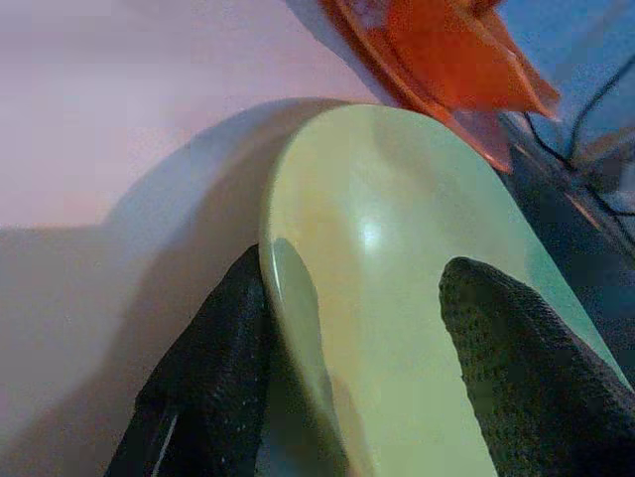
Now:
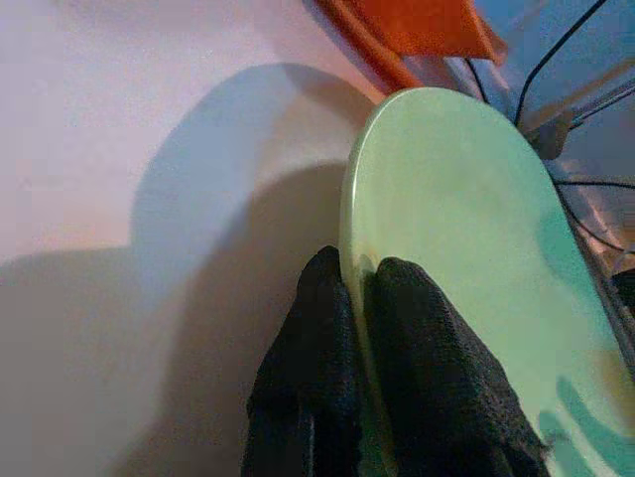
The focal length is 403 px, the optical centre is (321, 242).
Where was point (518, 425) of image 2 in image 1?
on the gripper
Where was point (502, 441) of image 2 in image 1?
on the gripper
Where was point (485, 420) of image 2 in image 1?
on the gripper
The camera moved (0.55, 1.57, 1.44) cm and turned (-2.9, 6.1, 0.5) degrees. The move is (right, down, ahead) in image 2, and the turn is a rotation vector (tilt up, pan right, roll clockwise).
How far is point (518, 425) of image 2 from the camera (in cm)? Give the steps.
In image 1: it moves with the camera, so can't triangulate
Depth by eye ≈ 5.9 cm
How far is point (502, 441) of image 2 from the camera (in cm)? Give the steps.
In image 1: it moves with the camera, so can't triangulate
Depth by eye ≈ 5.5 cm
